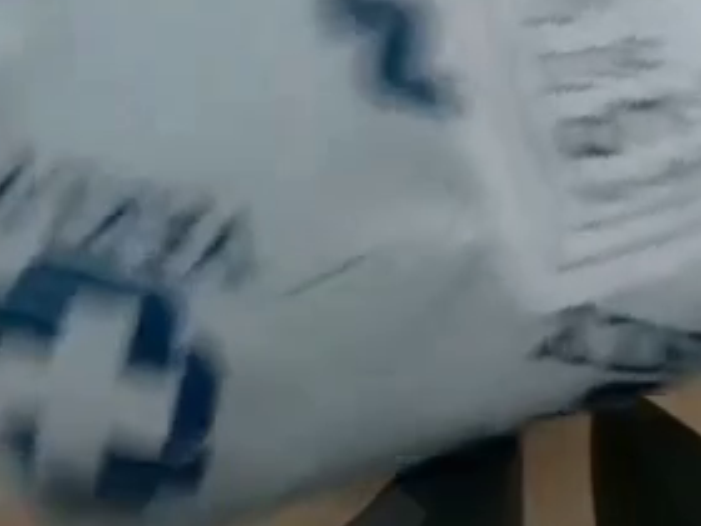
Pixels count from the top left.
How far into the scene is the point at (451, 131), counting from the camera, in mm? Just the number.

83

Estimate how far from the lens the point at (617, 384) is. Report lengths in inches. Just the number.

3.4

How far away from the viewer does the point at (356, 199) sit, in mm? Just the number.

86

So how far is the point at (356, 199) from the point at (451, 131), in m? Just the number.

0.012

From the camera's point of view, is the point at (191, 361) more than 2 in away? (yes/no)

yes

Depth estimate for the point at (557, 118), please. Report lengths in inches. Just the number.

3.2

